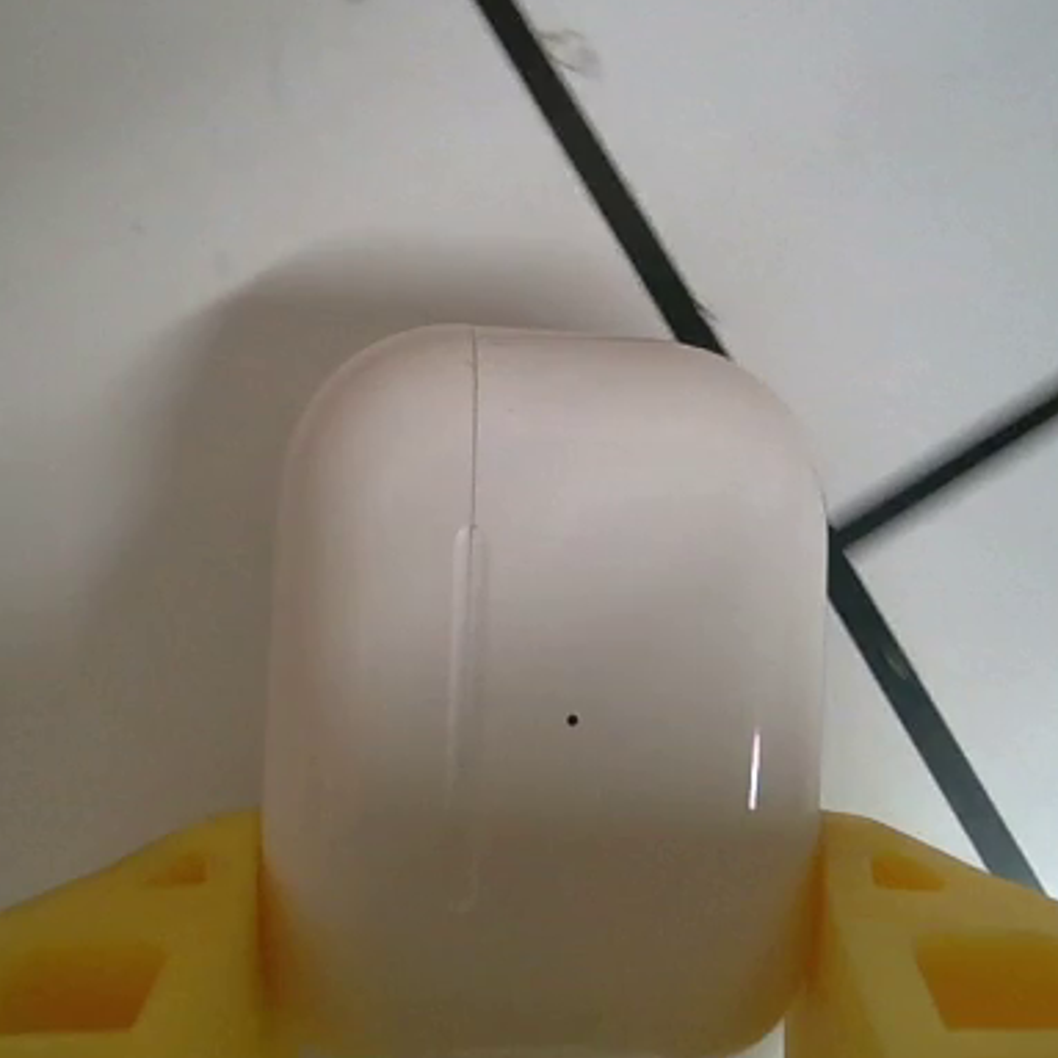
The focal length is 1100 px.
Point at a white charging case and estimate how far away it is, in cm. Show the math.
Position in the image: (540, 824)
Endpoints: (270, 705), (820, 725)
Apparent size = √((820 − 270)² + (725 − 705)²) = 550 px
True size ≈ 4.1 cm
Distance = focal length × true size / apparent size = 1100 × 4.1 / 550 = 8.2 cm
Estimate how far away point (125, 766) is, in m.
0.101
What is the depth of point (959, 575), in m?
0.110
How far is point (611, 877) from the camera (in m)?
0.077
